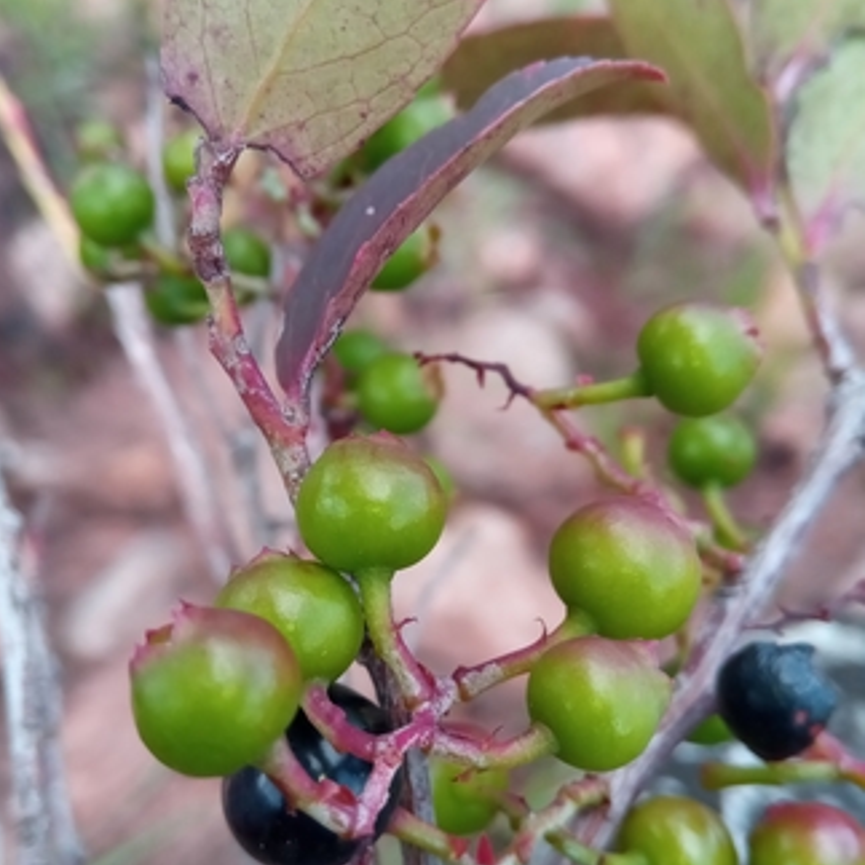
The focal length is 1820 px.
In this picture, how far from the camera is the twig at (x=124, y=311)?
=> 13 centimeters
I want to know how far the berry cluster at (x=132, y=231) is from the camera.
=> 10 centimeters
